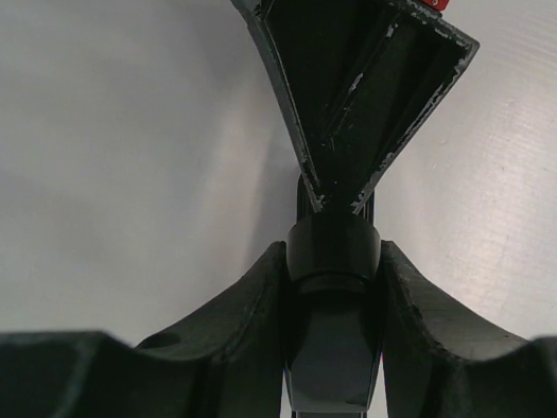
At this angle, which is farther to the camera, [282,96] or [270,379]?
[282,96]

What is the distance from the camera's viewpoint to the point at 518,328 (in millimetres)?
264

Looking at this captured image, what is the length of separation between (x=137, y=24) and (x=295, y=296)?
0.627 ft

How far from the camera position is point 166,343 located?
0.243 ft

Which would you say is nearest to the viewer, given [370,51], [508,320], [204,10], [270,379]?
[270,379]

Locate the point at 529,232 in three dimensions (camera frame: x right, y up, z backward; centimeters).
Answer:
(15.1, -1.5, -25.8)

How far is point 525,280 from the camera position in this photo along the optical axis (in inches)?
10.28

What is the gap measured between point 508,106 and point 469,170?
44mm

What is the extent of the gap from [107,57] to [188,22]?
0.147 feet

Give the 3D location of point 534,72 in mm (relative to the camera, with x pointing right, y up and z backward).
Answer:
(149, 80, -248)

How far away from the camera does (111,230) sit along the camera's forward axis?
255mm

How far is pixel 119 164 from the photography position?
25.2cm

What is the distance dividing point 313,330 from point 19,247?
20.0 centimetres

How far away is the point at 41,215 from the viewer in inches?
10.00

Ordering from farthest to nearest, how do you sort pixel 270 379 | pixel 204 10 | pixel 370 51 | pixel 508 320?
pixel 508 320 > pixel 204 10 > pixel 370 51 > pixel 270 379

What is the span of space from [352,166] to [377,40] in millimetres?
41

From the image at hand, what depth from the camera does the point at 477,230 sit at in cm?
25.7

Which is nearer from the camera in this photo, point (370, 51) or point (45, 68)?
point (370, 51)

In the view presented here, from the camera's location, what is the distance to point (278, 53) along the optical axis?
13.9cm

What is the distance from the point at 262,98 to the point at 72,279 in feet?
0.456

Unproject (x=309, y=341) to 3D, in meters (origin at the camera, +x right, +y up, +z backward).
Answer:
(0.008, -0.033, -0.116)

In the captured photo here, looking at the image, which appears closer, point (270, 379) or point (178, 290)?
point (270, 379)

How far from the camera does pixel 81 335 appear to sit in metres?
0.036
